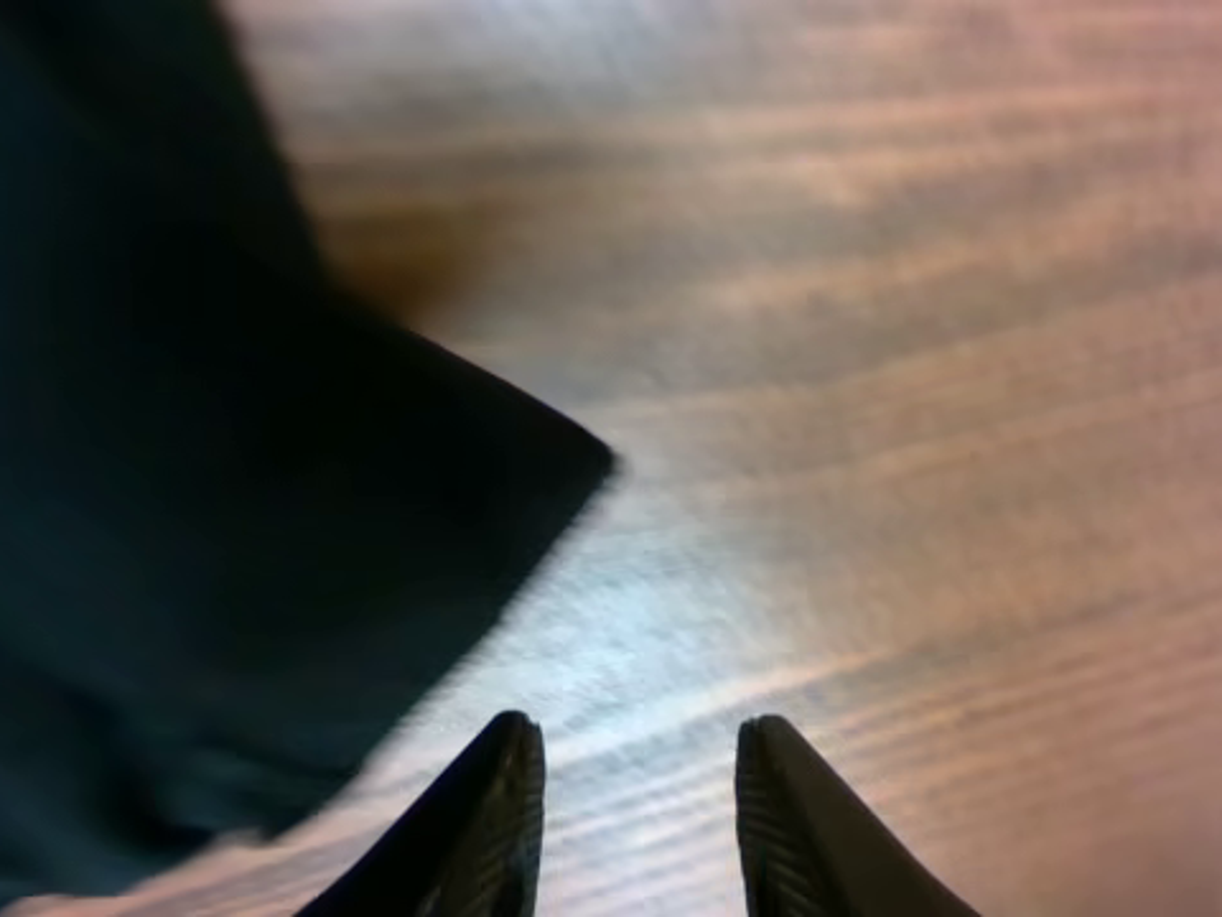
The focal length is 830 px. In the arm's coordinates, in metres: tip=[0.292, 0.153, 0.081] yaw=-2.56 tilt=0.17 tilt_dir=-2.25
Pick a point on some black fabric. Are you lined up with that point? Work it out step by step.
Black fabric: at (199, 508)
Where the gripper would land: (575, 474)
Error right in the picture ~ -0.076 m
Error up in the picture ~ -0.004 m
Picture right, in the arm's axes = (cos(yaw), sin(yaw)) = (cos(-2.56), sin(-2.56)) = (-0.836, -0.549)
Picture up, in the arm's axes = (-sin(yaw), cos(yaw)) = (0.549, -0.836)
Move = error right * picture right + error up * picture up = -0.076 * (-0.836, -0.549) + (-0.004) * (0.549, -0.836) = (0.061, 0.045) m
New position = tip + move = (0.292, 0.153) + (0.061, 0.045) = (0.353, 0.198) m
Distance to move = sqrt(0.061**2 + 0.045**2) = 0.076 m
Lined up (within 0.02 m)? 0.076 >= 0.02, so no
